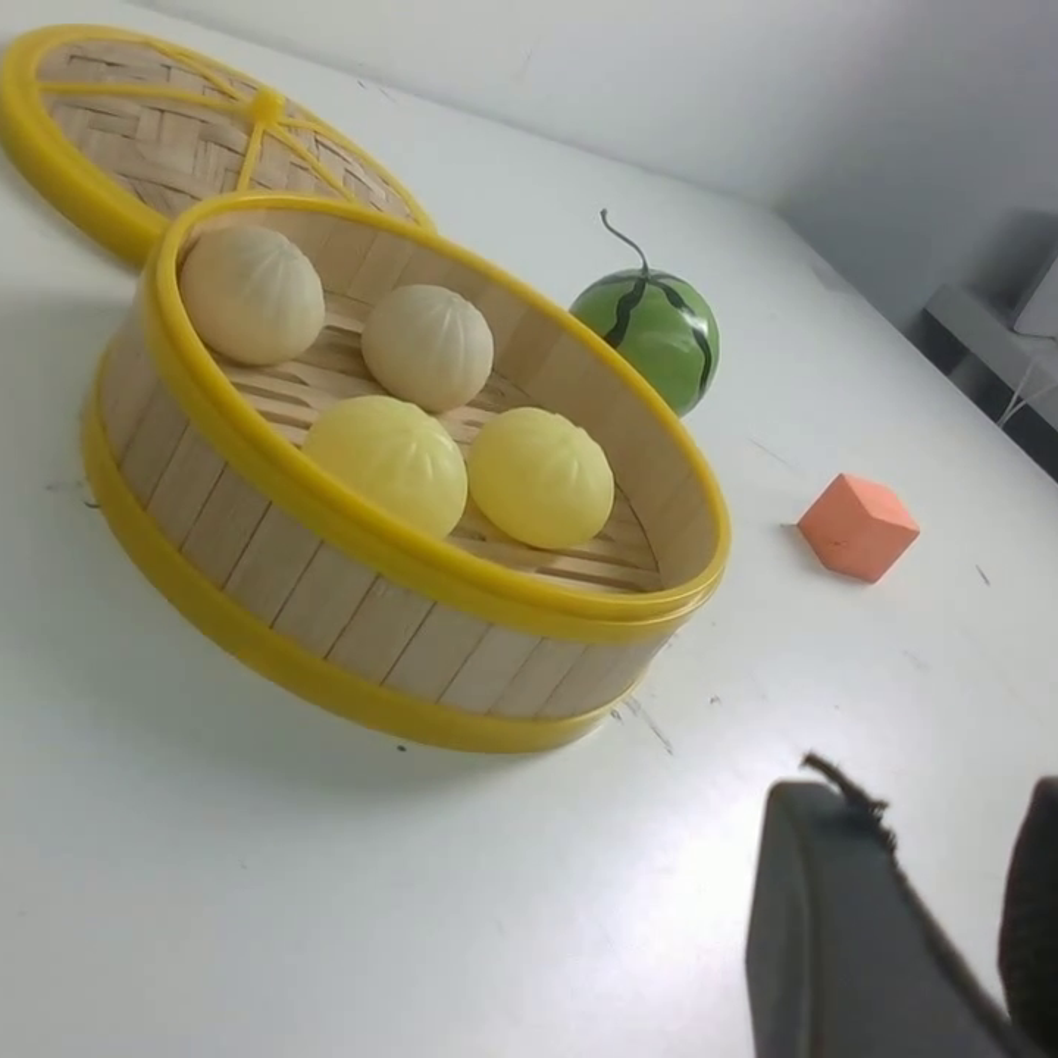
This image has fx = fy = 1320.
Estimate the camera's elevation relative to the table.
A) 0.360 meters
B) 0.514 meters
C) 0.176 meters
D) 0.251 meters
D)
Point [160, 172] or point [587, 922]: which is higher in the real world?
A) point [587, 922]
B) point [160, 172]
B)
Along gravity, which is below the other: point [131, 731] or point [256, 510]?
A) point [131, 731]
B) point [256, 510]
A)
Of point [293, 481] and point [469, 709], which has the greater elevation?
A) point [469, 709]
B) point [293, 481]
B)
